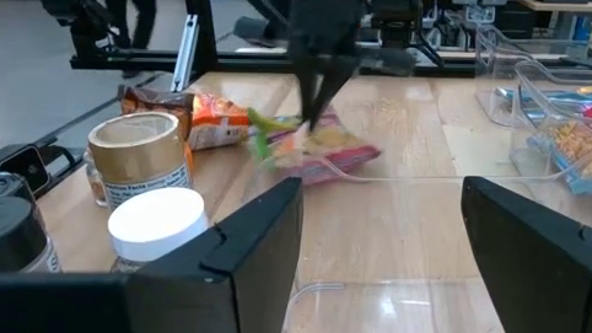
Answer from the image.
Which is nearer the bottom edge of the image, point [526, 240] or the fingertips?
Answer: Point [526, 240] is nearer the bottom of the image than the fingertips.
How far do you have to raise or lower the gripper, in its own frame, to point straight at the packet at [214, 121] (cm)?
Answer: The up/down move of the end effector in its own frame that lines it up with the packet at [214, 121] is 9.6 cm down.
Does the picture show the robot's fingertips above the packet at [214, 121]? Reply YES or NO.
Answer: NO.
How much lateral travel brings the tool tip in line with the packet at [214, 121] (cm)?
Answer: Roughly 15.3 cm to the left for the packet at [214, 121].
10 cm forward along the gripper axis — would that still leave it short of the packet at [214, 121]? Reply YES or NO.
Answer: YES
